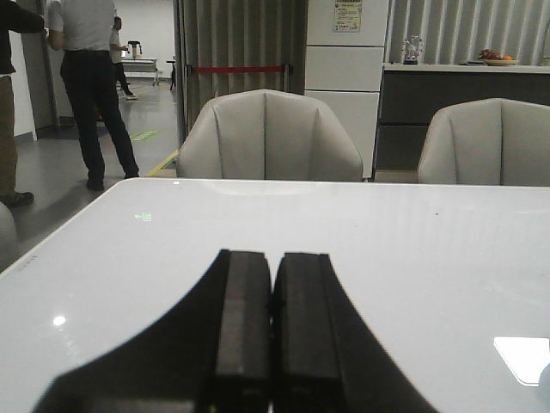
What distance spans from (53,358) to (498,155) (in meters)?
1.06

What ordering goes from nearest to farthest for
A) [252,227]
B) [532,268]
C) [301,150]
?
1. [532,268]
2. [252,227]
3. [301,150]

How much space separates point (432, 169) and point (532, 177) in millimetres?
269

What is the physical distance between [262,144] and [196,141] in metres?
0.19

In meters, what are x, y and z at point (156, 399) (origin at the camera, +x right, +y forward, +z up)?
(-0.017, 0.061, -0.030)

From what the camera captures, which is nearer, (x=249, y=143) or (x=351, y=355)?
(x=351, y=355)

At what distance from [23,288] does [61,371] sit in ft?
0.57

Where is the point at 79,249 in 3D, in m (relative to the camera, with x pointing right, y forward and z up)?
(-0.276, 0.598, -0.088)

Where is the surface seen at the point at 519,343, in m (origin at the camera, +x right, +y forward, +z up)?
(0.237, 0.414, -0.152)

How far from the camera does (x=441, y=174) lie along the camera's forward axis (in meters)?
1.02

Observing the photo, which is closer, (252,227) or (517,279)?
(517,279)

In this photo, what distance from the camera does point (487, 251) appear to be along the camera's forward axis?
61.2 cm

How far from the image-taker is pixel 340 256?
58.9cm

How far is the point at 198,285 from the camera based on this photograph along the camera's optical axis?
9.6 cm

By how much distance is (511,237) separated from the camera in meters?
0.66

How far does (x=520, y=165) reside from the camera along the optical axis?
1.06 m

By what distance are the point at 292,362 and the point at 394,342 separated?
0.38 m

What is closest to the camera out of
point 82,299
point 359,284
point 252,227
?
point 82,299

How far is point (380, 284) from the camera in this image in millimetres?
519

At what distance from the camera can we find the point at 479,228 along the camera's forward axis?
2.290ft

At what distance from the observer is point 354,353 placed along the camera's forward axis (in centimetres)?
7.8

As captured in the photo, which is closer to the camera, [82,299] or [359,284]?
[82,299]

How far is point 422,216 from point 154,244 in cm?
45.6
